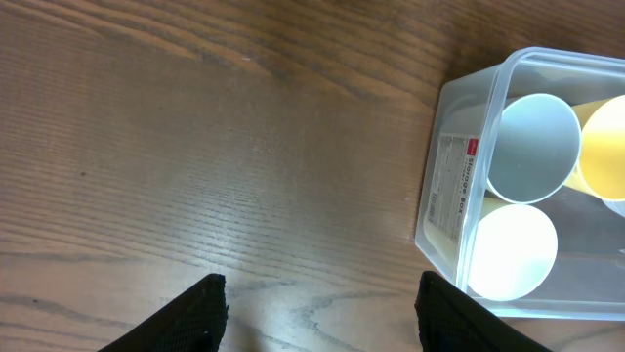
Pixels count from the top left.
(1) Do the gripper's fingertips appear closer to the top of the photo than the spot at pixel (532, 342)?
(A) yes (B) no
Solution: (A)
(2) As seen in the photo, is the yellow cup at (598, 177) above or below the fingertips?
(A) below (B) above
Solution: (B)
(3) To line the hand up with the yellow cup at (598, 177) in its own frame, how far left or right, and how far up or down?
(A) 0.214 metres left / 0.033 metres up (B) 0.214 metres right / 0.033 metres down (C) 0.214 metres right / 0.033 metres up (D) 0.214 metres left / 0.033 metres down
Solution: (B)
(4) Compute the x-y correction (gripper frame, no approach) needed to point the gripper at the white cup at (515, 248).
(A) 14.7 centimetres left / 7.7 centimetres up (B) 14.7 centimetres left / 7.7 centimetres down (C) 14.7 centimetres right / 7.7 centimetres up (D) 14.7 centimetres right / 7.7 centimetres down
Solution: (D)
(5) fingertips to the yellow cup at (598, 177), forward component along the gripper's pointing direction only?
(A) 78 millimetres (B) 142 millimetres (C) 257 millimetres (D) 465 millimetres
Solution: (B)
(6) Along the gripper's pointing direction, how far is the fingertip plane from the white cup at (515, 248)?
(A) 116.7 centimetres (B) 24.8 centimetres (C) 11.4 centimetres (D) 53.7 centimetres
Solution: (C)
